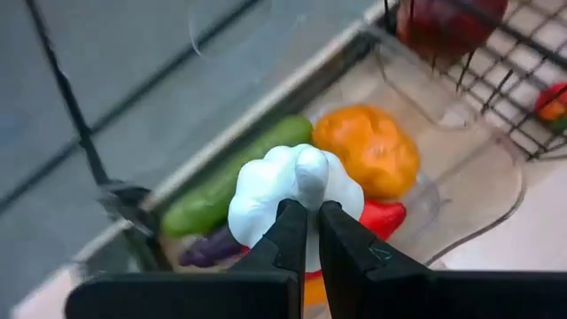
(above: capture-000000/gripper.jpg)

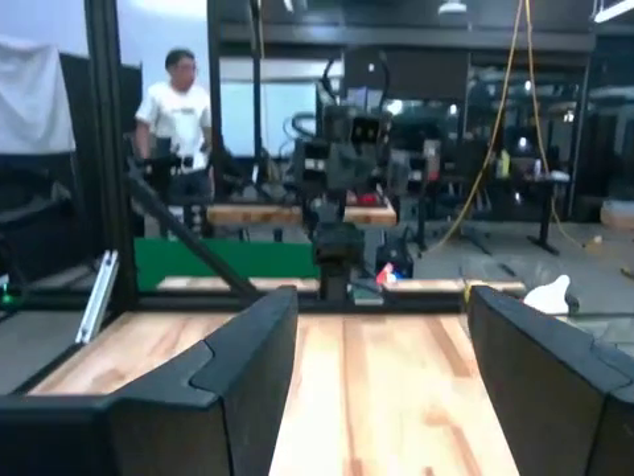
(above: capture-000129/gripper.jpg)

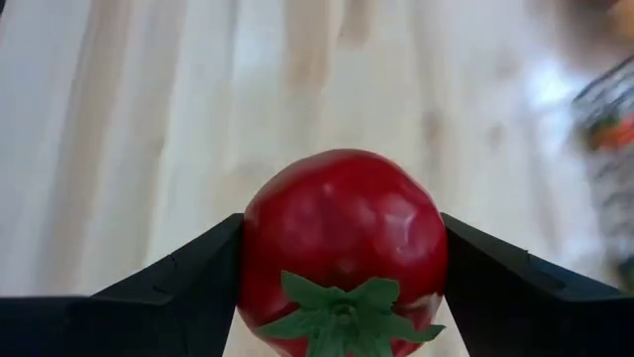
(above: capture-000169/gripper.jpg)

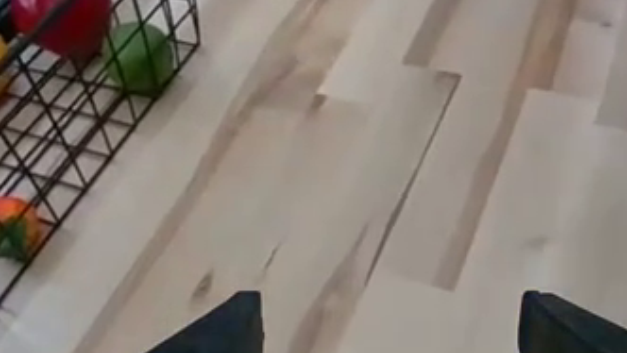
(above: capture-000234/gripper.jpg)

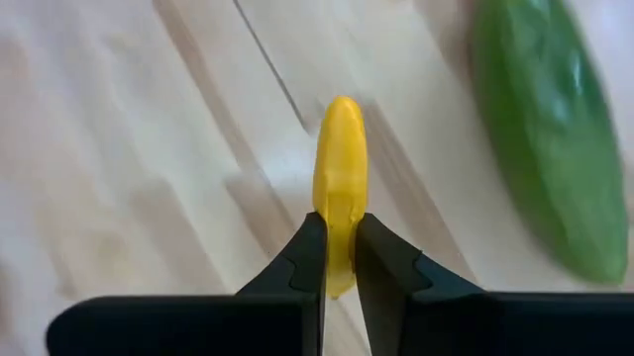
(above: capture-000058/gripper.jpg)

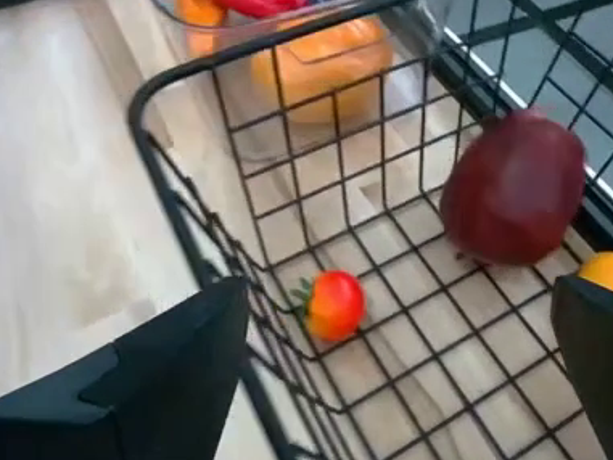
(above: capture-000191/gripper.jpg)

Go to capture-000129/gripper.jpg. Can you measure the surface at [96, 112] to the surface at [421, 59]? 421.1 centimeters.
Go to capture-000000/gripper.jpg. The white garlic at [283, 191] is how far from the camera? 11.4 centimeters.
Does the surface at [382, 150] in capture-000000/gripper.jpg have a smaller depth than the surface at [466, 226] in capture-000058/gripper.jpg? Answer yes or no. No.
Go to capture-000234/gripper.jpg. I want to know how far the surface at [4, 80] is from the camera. 45.7 centimeters.
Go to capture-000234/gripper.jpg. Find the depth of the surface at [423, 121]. 38.6 centimeters.
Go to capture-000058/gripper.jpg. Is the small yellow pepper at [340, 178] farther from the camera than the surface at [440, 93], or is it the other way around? The surface at [440, 93].
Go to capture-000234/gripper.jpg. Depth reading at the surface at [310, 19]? 46.8 centimeters.
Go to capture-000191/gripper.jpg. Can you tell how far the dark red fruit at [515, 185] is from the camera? 24.1 centimeters.
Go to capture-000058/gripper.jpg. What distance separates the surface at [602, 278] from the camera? 14.6 centimeters.
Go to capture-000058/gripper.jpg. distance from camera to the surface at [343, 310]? 18.4 centimeters.
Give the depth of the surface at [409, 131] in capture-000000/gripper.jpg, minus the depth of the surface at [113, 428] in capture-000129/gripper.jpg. 22.6 centimeters.
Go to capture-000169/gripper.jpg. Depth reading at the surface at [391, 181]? 8.7 centimeters.
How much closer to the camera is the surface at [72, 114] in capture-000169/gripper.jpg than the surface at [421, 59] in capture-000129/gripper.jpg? 405.7 centimeters.
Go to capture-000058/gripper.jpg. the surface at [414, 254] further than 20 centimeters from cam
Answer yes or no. No.
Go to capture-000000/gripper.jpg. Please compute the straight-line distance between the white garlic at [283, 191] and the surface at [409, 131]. 19.3 centimeters.
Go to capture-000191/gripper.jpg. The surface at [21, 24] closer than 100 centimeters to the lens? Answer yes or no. Yes.
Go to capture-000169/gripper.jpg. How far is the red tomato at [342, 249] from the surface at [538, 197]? 30.4 centimeters.
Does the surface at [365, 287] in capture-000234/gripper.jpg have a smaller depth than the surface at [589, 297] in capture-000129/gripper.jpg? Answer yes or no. Yes.
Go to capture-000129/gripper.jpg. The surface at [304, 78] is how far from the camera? 444.3 centimeters.
